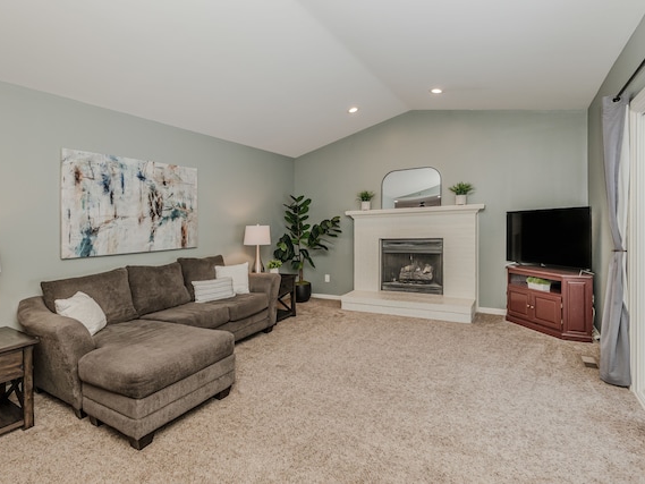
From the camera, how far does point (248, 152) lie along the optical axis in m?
5.33

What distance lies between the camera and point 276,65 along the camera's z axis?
11.3 feet

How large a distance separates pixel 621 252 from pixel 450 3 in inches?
86.6

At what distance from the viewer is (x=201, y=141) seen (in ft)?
14.9

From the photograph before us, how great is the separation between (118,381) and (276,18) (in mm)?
2752

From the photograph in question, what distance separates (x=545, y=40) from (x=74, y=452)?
4.18 meters

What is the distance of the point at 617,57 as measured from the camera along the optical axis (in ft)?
9.91

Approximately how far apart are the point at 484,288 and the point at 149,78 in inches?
187

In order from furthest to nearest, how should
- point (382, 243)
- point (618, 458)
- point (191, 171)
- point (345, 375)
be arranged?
point (382, 243) → point (191, 171) → point (345, 375) → point (618, 458)

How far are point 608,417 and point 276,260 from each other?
169 inches

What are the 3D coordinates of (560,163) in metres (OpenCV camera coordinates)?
(2.97, -0.98, 4.56)

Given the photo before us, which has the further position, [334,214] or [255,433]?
[334,214]

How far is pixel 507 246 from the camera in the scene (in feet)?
15.8

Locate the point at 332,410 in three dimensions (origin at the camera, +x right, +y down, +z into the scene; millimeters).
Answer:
(68, 1132, 2429)

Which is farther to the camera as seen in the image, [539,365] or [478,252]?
[478,252]

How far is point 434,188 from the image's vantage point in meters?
5.35

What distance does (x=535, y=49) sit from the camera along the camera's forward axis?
2.96m

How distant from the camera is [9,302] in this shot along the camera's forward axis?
2.79 m

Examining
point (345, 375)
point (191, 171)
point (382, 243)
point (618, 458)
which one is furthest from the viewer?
point (382, 243)

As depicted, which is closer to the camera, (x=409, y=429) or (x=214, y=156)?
(x=409, y=429)

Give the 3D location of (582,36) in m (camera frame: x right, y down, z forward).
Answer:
(1.94, -1.53, 2.73)

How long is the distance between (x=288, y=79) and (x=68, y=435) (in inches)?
136

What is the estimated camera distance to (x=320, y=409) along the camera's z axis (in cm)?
244
